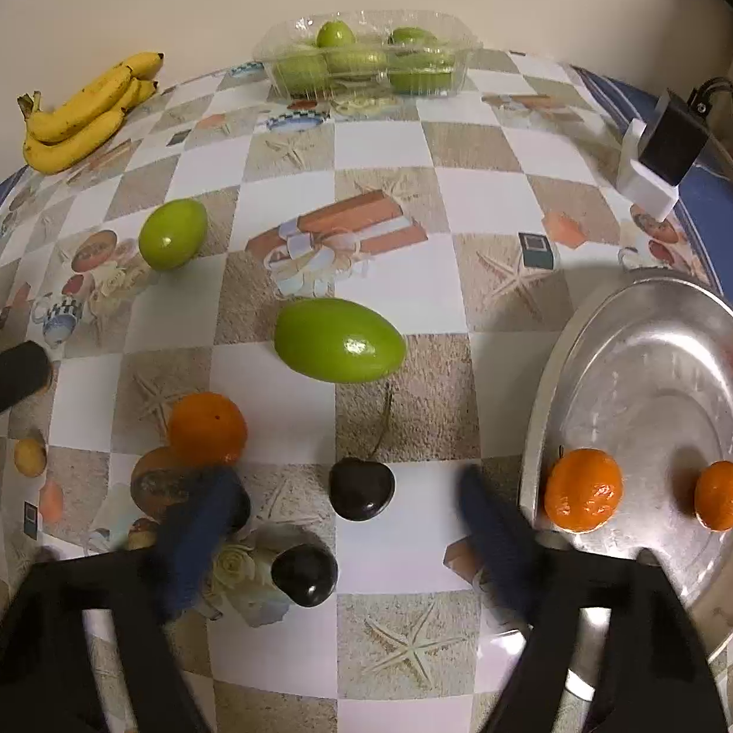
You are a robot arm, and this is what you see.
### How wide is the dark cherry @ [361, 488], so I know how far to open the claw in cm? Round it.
3 centimeters.

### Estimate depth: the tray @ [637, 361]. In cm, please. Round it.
15 centimeters.

